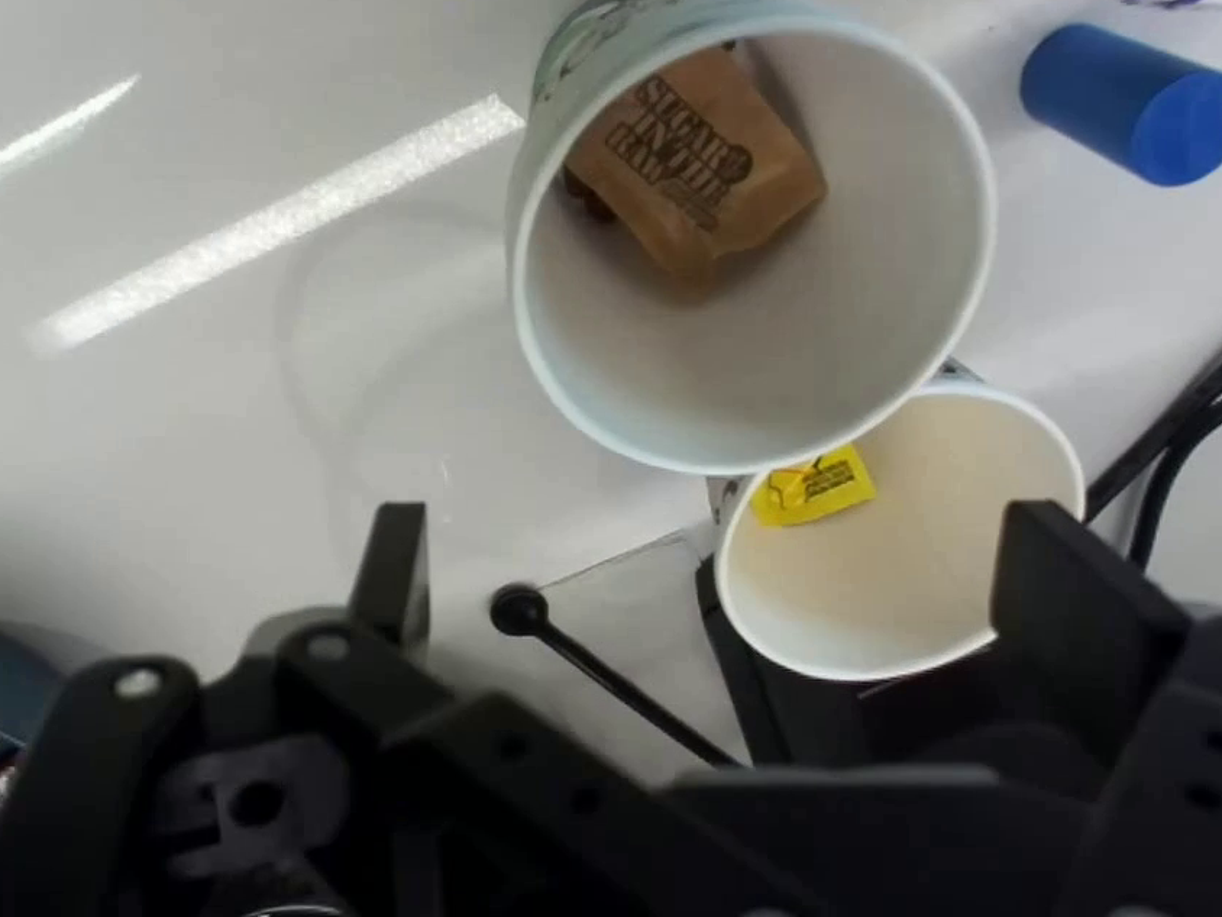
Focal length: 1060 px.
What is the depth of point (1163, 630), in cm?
12.3
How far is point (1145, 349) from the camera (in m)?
0.360
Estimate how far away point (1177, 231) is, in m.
0.339
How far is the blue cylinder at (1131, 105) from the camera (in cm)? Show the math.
True size ≈ 3.1 cm
Edge pixels: (1112, 162), (1152, 46)
Size in the image = √((1152 - 1112)² + (162 - 46)²) = 123 px
Depth = focal length · true size / size in the image = 1060 · 3.1 / 123 = 26.7 cm
